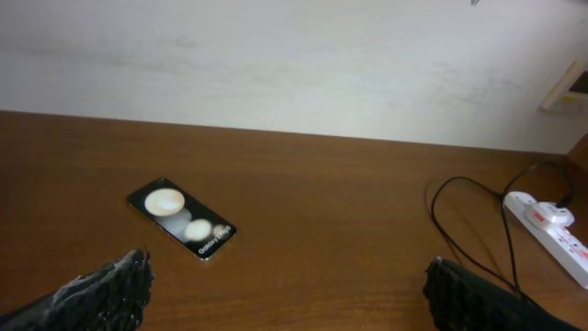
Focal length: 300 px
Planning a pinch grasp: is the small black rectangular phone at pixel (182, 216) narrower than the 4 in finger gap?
Yes
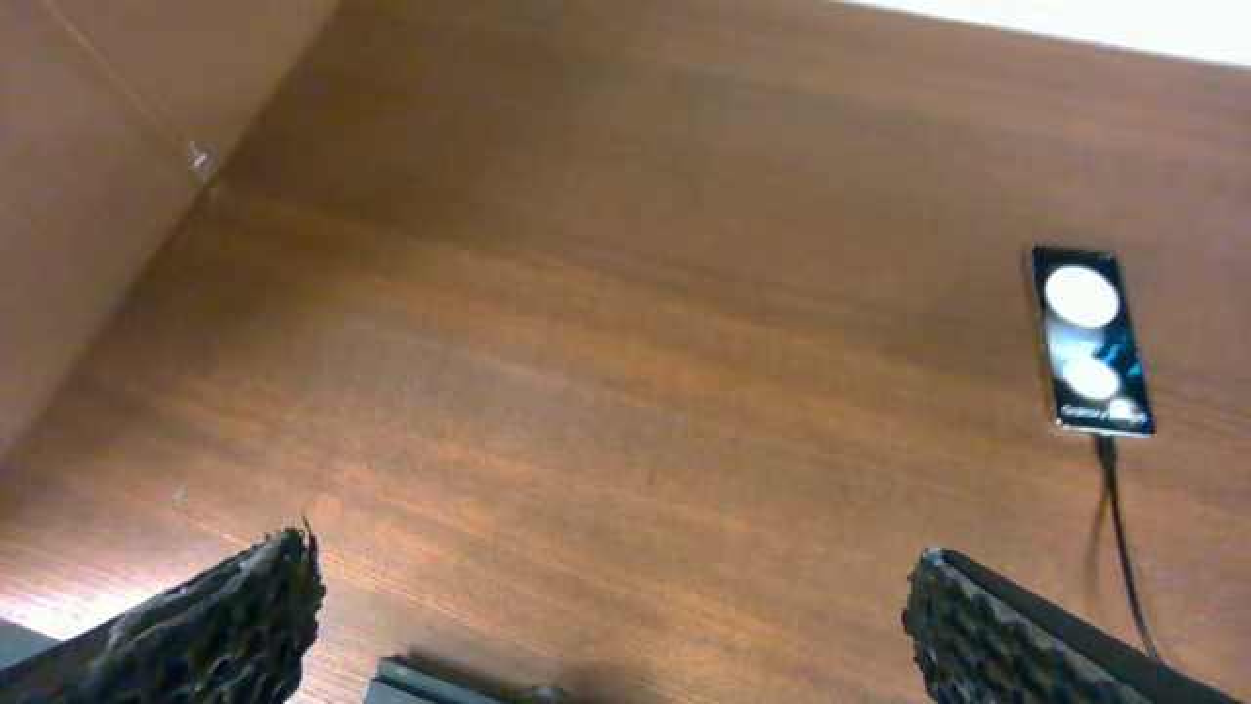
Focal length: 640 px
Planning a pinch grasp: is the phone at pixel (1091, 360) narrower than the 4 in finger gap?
Yes
